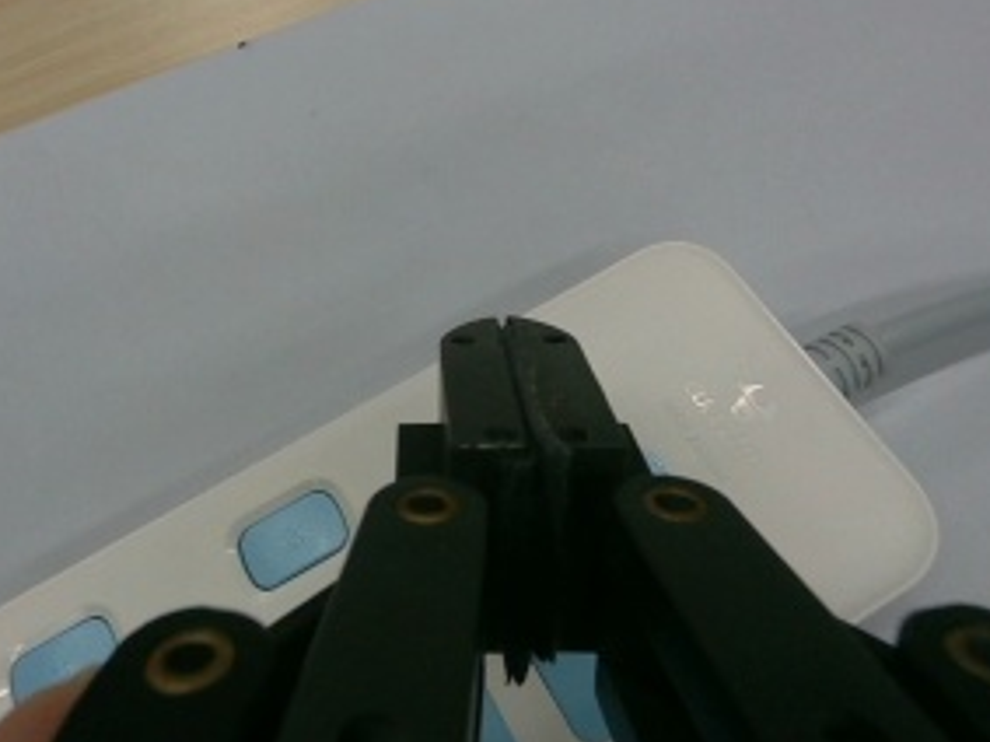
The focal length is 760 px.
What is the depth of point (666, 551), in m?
0.065
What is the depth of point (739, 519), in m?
0.069
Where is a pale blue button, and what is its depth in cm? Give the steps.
Position in the image: (295, 537)
Opposite edges: (244, 565), (342, 510)
Size in the image = sqrt((342 - 244)**2 + (565 - 510)**2) = 112 px
Actual size ~ 1.8 cm
Depth = focal length * actual size / size in the image = 760 * 1.8 / 112 = 12.2 cm
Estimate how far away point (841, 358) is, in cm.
14.0
